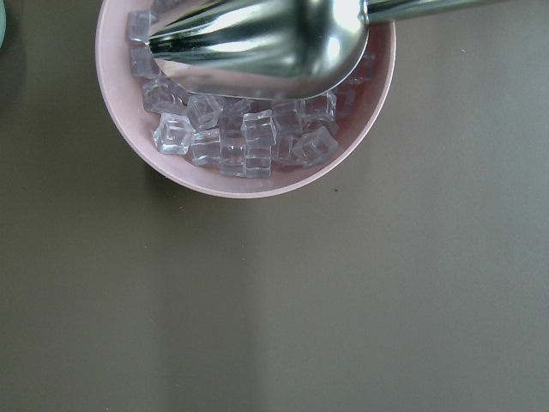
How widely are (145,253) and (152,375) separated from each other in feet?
0.374

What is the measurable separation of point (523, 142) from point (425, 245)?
0.399ft

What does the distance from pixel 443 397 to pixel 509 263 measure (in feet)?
0.439

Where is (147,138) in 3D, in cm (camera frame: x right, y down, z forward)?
(-9.3, -4.8, 28.9)

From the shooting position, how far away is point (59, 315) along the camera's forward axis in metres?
0.372

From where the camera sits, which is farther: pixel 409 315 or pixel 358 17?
pixel 409 315

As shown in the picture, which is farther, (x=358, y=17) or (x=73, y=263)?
(x=73, y=263)

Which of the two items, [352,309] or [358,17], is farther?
[352,309]

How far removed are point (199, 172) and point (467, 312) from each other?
0.861 ft

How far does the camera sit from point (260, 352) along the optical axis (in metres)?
0.363

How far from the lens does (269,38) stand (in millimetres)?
252

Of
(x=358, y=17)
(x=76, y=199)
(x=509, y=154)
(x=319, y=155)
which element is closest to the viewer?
(x=358, y=17)

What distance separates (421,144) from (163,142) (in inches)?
8.60

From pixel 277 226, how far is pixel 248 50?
15.7 centimetres

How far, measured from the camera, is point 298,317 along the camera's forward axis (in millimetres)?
360

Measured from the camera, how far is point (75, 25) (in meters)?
0.362

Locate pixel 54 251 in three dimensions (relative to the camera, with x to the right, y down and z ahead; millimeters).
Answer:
(-207, 44, 370)

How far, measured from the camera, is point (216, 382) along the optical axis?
366 millimetres

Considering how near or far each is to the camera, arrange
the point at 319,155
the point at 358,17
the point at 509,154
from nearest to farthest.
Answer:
the point at 358,17 < the point at 319,155 < the point at 509,154

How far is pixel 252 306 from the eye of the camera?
36.2 centimetres

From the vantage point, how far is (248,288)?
361 millimetres

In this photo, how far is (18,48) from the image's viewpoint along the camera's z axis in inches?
14.40

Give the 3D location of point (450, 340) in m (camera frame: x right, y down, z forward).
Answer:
(0.156, 0.121, 0.352)
